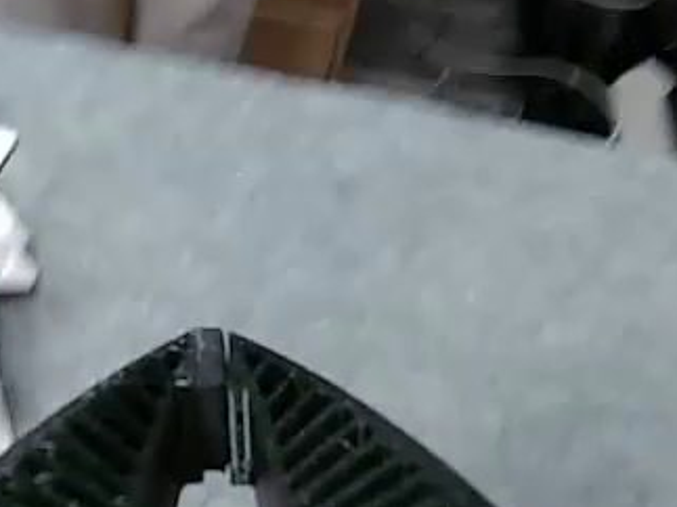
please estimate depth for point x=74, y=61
20.5 in from the camera.
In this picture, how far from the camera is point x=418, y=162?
Around 20.3 in.
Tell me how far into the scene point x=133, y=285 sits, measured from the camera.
About 17.7 in from the camera.
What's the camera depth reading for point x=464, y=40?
Estimated at 59.9 in.
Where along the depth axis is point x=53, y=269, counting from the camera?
Close to 17.7 in.
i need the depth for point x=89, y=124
About 19.7 in.
